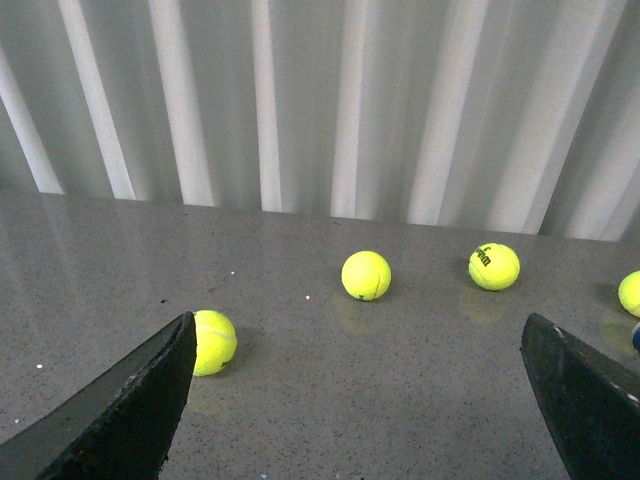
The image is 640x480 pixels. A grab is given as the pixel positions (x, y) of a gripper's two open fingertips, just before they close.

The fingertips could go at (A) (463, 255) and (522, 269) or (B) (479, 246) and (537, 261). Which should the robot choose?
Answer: A

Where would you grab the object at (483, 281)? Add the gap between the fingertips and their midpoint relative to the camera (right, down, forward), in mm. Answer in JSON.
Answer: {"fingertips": [[465, 264], [521, 272]], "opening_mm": 80, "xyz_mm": [255, 33, 586]}

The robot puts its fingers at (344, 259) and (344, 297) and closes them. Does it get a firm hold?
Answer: No

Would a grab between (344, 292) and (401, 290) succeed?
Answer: No

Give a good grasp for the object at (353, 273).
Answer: [[340, 280], [393, 276]]

